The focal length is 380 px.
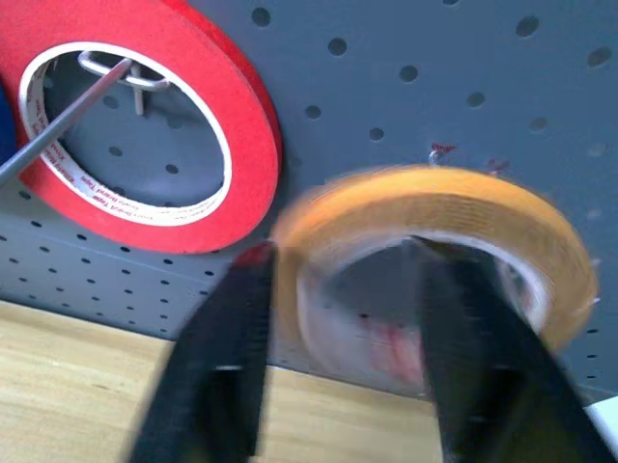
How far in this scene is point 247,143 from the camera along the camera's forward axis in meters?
0.127

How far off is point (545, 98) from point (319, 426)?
208mm

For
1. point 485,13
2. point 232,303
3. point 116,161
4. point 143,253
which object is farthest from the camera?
point 143,253

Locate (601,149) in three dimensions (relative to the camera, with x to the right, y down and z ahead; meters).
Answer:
(0.090, -0.025, 0.113)

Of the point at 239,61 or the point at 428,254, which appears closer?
the point at 428,254

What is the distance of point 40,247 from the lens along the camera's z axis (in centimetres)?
21.1

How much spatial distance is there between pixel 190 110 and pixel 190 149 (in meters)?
0.016

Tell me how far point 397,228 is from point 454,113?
0.041 meters

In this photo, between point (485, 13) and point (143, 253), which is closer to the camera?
point (485, 13)

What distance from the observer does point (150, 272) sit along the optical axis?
20.8cm

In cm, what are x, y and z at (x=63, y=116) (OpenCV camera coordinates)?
(-7.7, -3.7, 12.0)

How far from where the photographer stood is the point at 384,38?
0.108 m

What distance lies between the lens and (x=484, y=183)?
10.6 cm

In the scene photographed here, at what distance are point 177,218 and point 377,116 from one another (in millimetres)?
94

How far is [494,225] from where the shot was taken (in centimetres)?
10.0

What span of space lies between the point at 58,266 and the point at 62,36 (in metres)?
0.155

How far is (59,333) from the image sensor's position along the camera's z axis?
257 millimetres

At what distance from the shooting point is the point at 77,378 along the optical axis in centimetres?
24.1

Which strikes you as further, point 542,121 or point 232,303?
point 542,121

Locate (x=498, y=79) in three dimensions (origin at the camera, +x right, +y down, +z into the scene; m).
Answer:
(0.056, -0.044, 0.109)

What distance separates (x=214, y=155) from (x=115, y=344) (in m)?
0.186

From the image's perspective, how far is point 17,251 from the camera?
218 mm

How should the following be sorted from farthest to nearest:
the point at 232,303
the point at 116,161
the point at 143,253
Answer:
the point at 143,253 > the point at 116,161 > the point at 232,303
